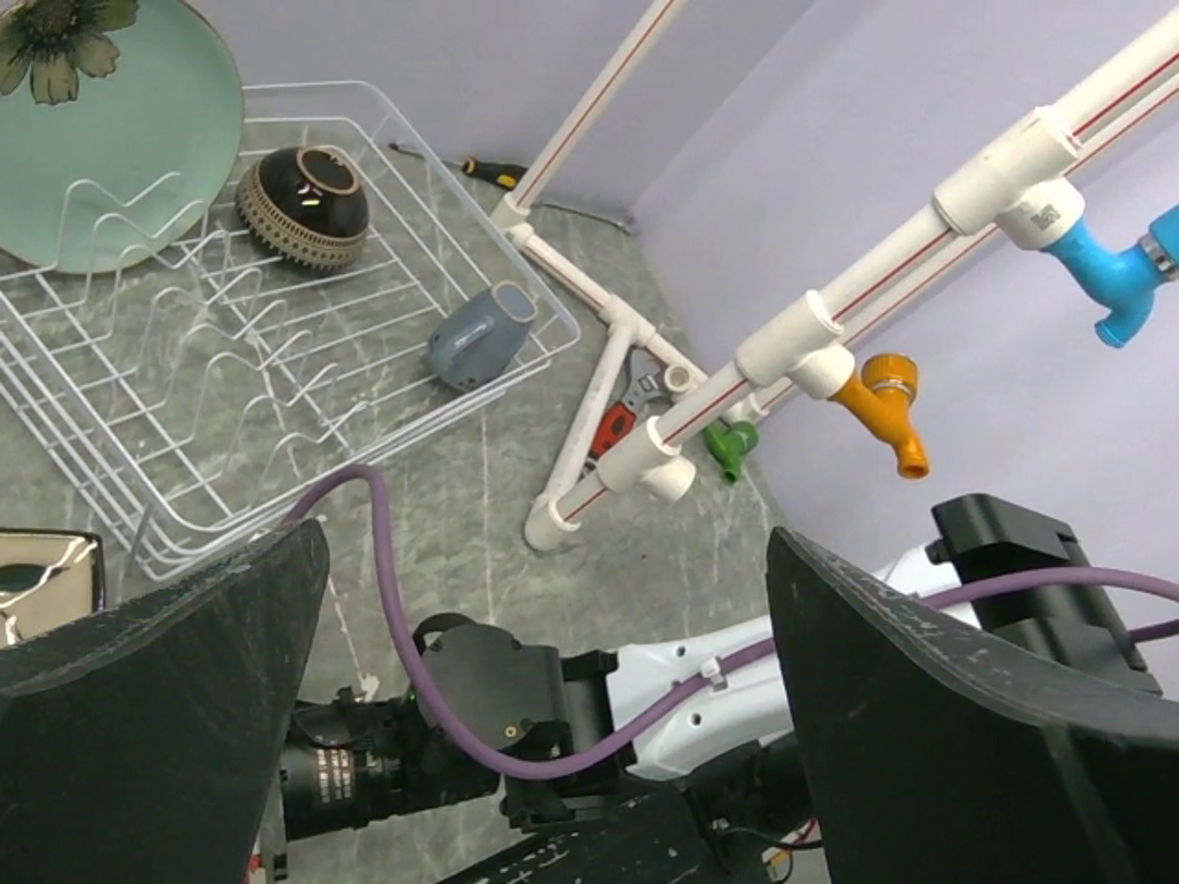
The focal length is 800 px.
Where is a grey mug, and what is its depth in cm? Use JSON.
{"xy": [483, 332], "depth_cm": 65.1}
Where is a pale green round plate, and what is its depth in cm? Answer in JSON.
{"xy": [93, 105], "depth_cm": 49.8}
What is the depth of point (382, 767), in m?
0.38
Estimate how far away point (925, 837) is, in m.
0.08
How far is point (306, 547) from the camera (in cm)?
13.9
